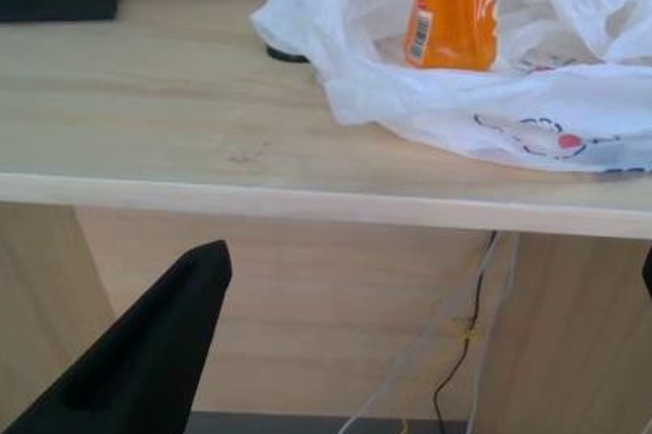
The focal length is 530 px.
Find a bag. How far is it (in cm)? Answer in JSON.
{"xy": [639, 116], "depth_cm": 31.1}
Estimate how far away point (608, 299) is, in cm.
52.9
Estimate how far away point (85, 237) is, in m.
0.862
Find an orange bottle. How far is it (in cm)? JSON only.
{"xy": [452, 33], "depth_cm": 35.2}
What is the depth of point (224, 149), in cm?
30.9
